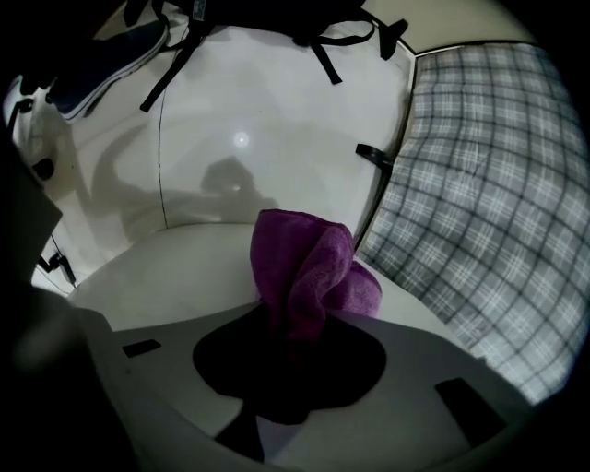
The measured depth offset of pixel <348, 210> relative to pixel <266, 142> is 15.4 cm.
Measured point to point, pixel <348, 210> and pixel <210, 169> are 37.8 cm apart.
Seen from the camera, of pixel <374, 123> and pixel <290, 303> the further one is pixel <374, 123>.
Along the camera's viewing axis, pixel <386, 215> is 35.6 cm out.
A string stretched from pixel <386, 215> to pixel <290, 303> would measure 40.3 cm.
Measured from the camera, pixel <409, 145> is 26.6 cm away.
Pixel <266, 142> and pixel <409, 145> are 36.8 cm apart.
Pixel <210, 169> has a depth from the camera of 23.8 cm.
